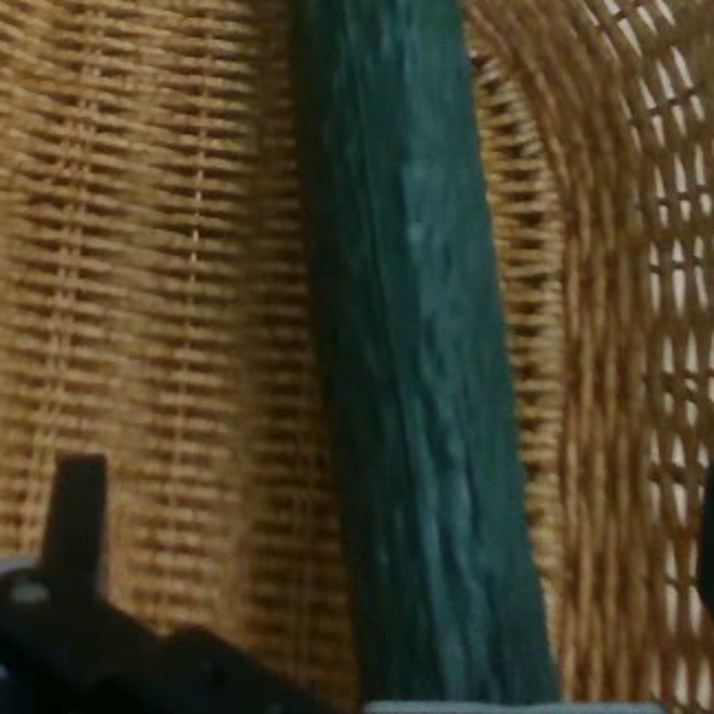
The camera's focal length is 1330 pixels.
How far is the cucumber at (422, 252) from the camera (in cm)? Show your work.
True size ≈ 3.5 cm
Opposite edges: (313, 268), (492, 243)
Apparent size = √((492 − 313)² + (268 − 243)²) = 181 px
Distance from the camera = focal length × true size ÷ apparent size = 1330 × 3.5 ÷ 181 = 25.7 cm
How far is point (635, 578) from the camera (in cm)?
27.0
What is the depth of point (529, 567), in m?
0.246
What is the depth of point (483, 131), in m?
0.306
